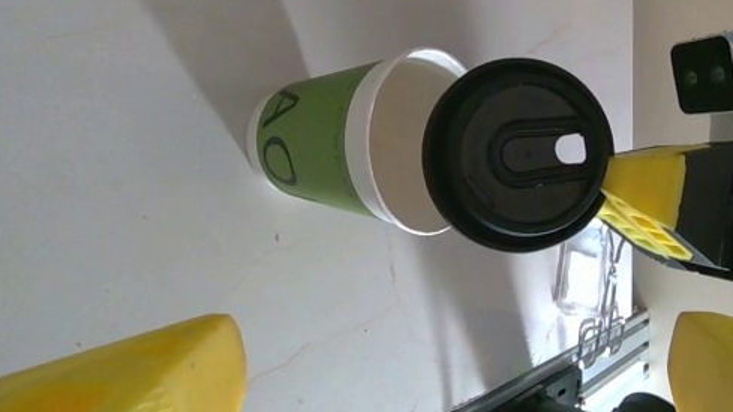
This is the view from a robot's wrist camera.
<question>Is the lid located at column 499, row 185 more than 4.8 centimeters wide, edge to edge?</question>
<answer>Yep</answer>
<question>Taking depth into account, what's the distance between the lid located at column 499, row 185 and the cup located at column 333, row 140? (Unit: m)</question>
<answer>Around 0.076 meters</answer>
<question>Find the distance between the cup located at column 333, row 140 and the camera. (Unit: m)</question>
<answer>Around 0.261 meters</answer>
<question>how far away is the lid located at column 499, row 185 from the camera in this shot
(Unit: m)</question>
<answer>Around 0.256 meters</answer>
